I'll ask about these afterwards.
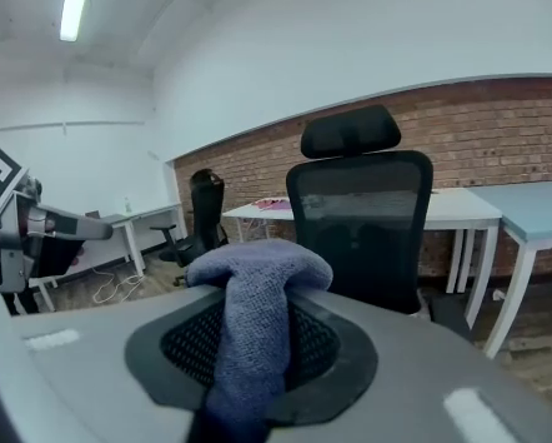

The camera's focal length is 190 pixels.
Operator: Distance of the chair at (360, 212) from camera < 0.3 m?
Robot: No
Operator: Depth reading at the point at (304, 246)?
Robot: ~0.8 m
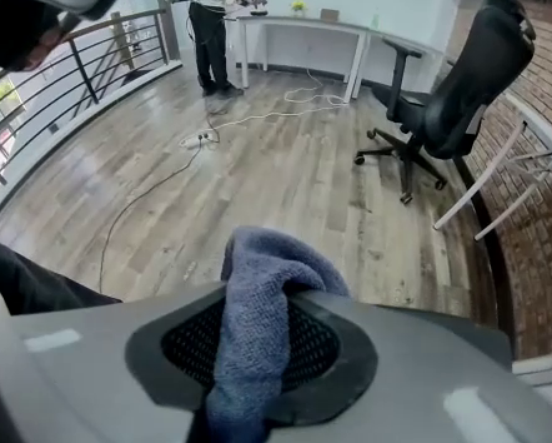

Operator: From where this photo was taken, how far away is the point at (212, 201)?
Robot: ~0.9 m
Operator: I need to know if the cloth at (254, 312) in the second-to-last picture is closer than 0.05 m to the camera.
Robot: No
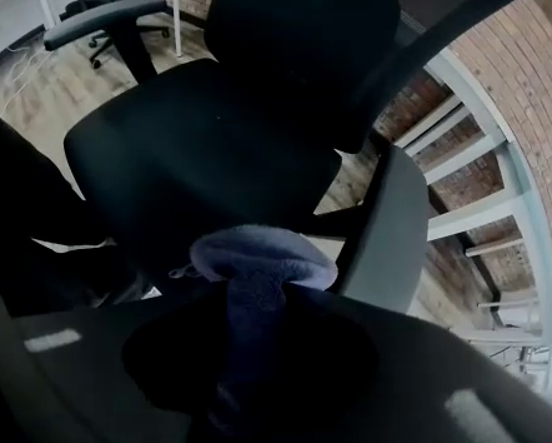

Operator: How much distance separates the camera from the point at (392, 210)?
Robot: ~0.2 m
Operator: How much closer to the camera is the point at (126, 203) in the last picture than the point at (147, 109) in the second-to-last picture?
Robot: 1.2 m
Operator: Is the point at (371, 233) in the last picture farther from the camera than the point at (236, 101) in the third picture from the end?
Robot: No
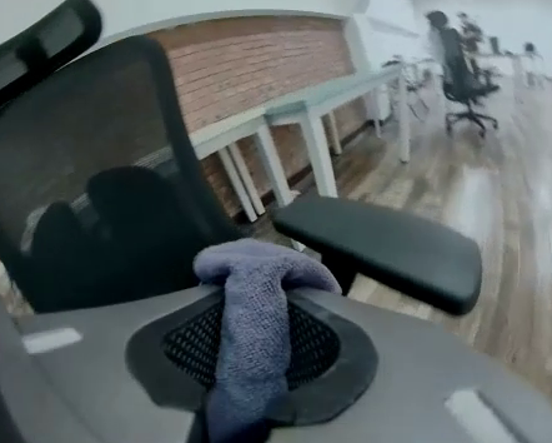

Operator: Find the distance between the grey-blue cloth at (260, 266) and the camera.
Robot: ~0.1 m
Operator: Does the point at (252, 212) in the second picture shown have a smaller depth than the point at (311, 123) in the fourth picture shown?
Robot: No
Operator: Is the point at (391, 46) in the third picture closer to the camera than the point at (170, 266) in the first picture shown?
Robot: Yes
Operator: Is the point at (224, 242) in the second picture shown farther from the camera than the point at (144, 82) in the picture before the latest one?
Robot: Yes
